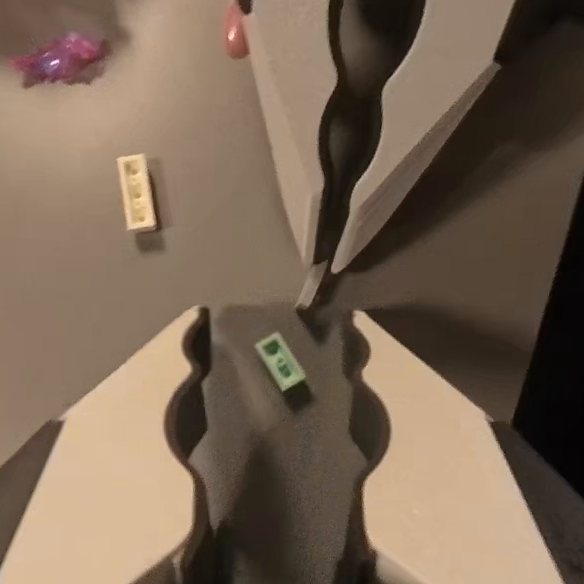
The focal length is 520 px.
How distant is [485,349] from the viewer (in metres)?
0.16

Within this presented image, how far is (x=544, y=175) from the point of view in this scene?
0.593 ft

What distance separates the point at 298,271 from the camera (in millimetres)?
165

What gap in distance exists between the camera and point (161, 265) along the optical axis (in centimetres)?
16.3

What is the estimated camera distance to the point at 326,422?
15.0 cm

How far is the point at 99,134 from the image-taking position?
17.7cm

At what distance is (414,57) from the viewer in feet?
0.42

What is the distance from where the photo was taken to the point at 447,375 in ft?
0.52

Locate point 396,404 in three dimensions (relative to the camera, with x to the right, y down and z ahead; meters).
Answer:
(0.020, 0.022, 0.097)

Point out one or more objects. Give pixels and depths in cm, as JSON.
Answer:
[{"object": "grey table", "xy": [1, 286], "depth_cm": 15.8}, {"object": "thin grey plate", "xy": [314, 286], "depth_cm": 16.0}, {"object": "small green brick", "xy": [283, 365], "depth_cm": 15.1}]

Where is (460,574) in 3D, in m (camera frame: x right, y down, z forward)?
(0.022, 0.037, 0.063)

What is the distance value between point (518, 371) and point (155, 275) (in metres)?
0.12
